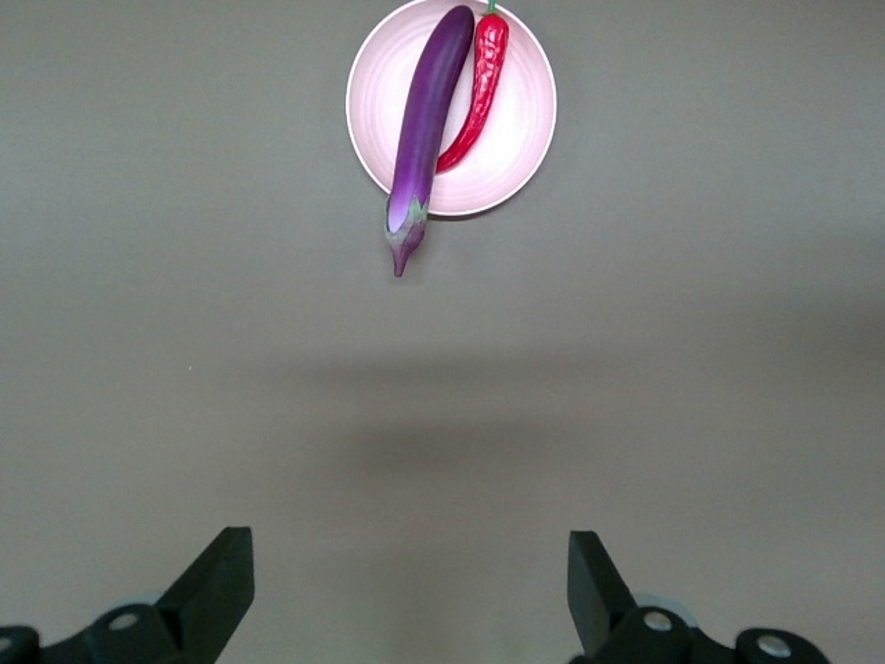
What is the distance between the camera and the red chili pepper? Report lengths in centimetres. Approximately 47.7 cm.
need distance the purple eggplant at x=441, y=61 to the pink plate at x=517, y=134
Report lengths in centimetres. Approximately 10.0 cm.
